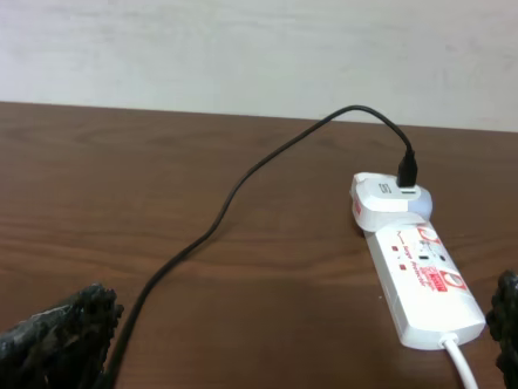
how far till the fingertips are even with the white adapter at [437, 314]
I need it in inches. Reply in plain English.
The white adapter at [437, 314] lies ahead of the gripper tips, along the gripper axis, by 5in.
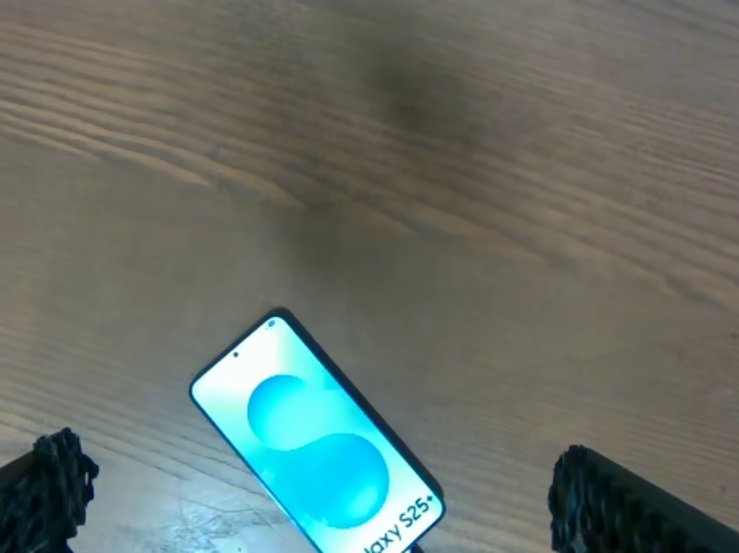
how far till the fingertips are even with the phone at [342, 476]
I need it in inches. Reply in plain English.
The phone at [342, 476] lies ahead of the gripper tips, along the gripper axis, by 6in.
